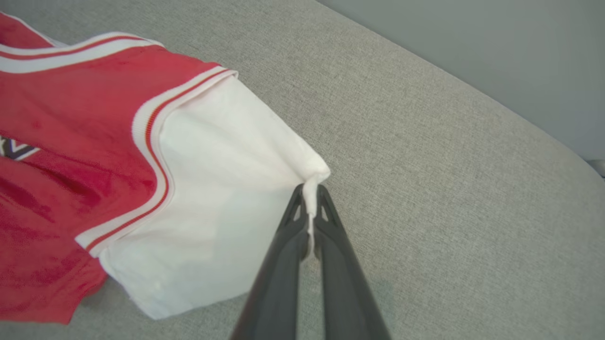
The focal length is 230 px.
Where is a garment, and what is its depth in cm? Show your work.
Position in the image: (150, 150)
Edges: (164, 48), (164, 316)
Size in pixels = 316 - 48 = 268 px
True size ≈ 16.8 cm
Depth = focal length * true size / size in pixels = 230 * 16.8 / 268 = 14.4 cm
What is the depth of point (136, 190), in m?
0.141
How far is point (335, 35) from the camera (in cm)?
22.1
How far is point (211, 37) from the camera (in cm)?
19.7
